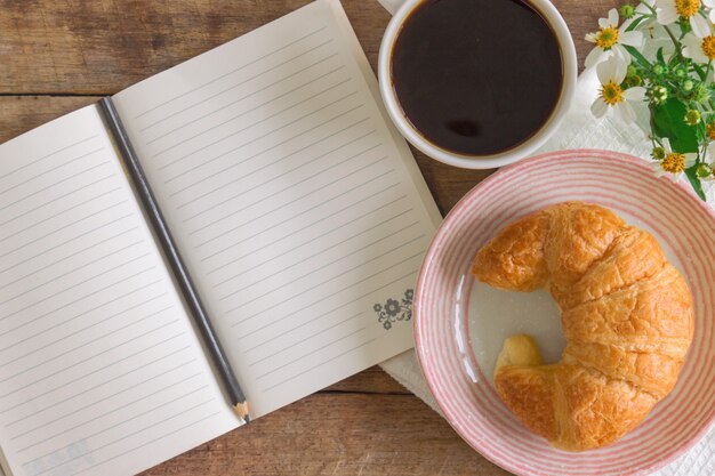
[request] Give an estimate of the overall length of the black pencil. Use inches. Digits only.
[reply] 7
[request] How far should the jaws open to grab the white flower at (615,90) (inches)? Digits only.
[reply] 1
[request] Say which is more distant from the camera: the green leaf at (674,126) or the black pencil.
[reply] black pencil
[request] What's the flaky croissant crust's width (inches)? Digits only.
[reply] 4
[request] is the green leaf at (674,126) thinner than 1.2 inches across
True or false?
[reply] true
